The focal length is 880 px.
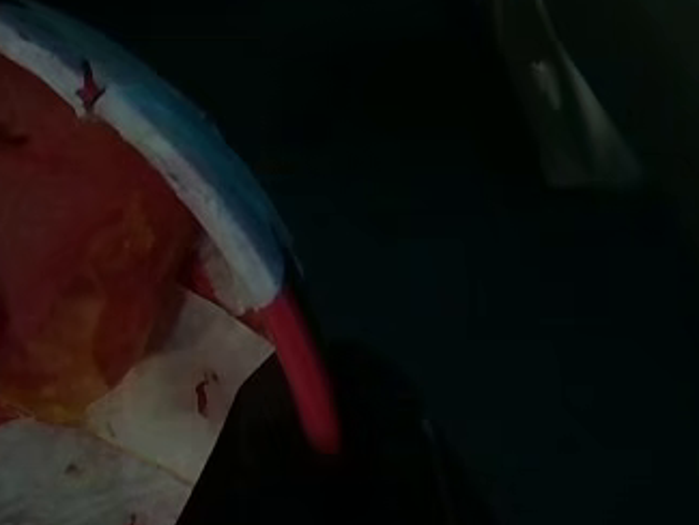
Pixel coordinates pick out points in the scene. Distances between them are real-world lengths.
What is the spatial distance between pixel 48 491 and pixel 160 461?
2.2 cm

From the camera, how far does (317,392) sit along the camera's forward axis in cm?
7.6

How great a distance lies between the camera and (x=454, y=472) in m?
0.073

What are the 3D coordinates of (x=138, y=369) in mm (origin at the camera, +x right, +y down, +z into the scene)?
(-33, 17, 134)

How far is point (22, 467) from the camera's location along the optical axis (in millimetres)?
142

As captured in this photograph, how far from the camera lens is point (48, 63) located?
6.6 cm

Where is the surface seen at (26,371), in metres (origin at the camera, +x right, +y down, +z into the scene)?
(-0.052, 0.017, 0.137)

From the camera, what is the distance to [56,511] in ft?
0.465

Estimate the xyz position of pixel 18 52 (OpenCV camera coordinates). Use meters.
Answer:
(-0.026, -0.016, 0.066)

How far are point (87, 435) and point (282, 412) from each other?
75 millimetres

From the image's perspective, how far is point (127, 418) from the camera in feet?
0.443

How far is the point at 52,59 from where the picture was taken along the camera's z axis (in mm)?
66

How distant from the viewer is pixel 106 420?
0.448 ft

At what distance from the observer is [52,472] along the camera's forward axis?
14.2 centimetres
